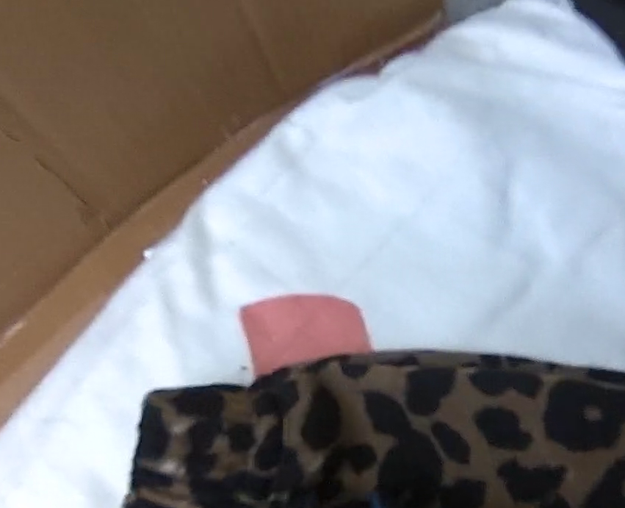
(1) Is the gap between the camera and point <272, 5> smaller than 46 centimetres?
Solution: Yes.
(2) For this image, determine the depth of point <289, 351>. Give it in cm.
Solution: 19.6
(3) Give me the depth of point <120, 223>. Give it in cm.
Solution: 29.1
(4) Distance, point <388, 308> to point <109, 98>? Give it in cm.
Solution: 18.9
(5) Is point <388, 308> more remote from the camera than point <164, 45>?
Solution: No.
(6) Point <193, 134> — depth? Give it in cm.
Solution: 31.1
(7) Compute the depth of point <109, 98> in camera coordinates. Give it in cm.
Solution: 27.1
